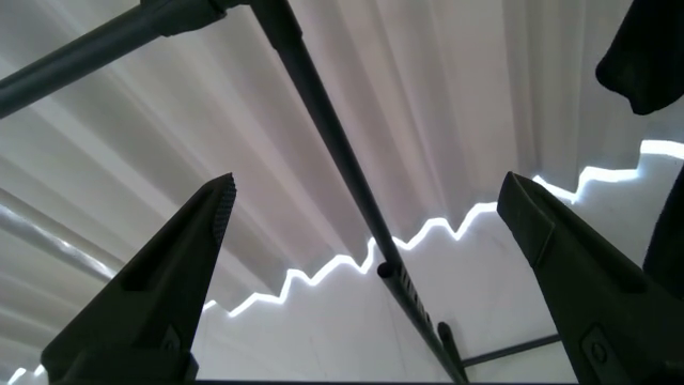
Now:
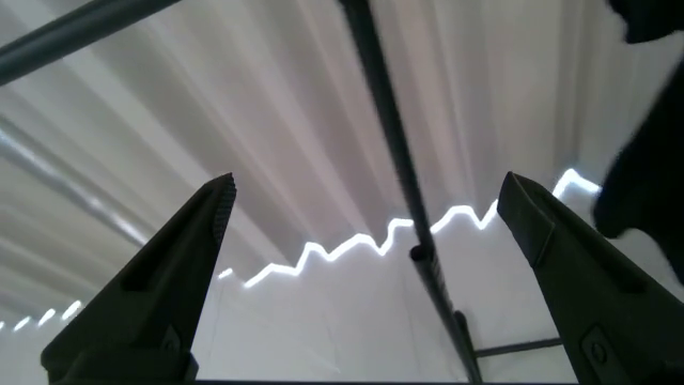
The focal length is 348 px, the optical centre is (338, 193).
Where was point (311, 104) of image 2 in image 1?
[280, 131]
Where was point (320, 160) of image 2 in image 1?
[293, 185]
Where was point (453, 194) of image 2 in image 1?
[427, 207]
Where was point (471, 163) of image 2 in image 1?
[441, 176]
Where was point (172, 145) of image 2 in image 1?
[143, 182]
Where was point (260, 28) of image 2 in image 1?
[223, 62]
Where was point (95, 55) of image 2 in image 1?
[59, 98]
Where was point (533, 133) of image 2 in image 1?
[496, 143]
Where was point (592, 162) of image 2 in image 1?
[557, 167]
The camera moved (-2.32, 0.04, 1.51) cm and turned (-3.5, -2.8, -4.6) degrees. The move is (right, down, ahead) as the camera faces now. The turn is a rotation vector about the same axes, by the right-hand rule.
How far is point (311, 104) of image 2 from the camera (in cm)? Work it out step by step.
Same point in image 1: (280, 131)
Lens distortion: small
With the camera's turn undone = (280, 131) rotated by (3.5, 2.8, 4.6) degrees = (303, 105)
Shift in x = 303 - 311 = -8 px, too small to triangulate
Estimated depth ~ 90.3 cm
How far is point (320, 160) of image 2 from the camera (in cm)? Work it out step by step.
Same point in image 1: (293, 185)
Lens distortion: small
With the camera's turn undone = (293, 185) rotated by (3.5, 2.8, 4.6) degrees = (312, 161)
Shift in x = 312 - 320 = -8 px, too small to triangulate
Estimated depth ~ 105.0 cm
